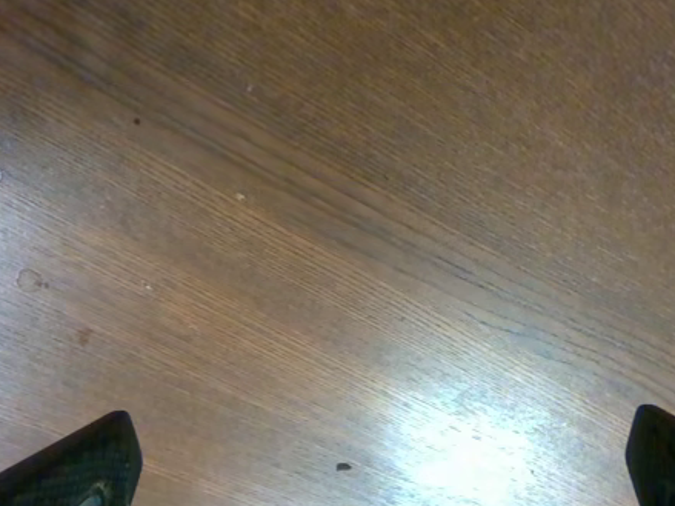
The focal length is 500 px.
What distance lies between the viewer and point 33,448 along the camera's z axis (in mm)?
284

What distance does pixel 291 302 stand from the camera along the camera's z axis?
0.247 meters

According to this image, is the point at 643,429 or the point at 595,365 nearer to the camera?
the point at 643,429

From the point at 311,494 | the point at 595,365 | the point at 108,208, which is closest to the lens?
the point at 108,208

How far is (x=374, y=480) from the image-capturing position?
0.941 ft

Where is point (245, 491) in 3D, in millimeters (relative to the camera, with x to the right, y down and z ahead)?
(-53, 138, 292)

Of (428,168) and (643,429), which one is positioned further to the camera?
(428,168)

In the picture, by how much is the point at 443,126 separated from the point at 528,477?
0.211m

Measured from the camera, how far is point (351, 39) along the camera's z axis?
0.668 ft

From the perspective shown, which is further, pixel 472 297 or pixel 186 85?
pixel 472 297

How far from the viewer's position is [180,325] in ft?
0.833

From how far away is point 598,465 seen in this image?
27.9 centimetres

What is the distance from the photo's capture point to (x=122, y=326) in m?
0.255

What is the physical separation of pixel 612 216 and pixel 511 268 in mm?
54

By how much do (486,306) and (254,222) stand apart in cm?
12.0

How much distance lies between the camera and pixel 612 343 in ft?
0.818

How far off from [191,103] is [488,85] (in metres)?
0.125

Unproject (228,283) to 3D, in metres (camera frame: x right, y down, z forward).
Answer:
(-0.051, 0.015, 0.245)

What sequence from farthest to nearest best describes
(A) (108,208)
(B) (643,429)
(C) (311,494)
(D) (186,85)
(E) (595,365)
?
1. (C) (311,494)
2. (E) (595,365)
3. (A) (108,208)
4. (D) (186,85)
5. (B) (643,429)

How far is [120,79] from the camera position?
0.701ft

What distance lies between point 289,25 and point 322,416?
19.2 cm

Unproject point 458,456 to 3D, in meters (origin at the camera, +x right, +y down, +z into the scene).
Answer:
(0.070, 0.117, 0.279)

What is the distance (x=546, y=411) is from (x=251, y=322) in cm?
16.8
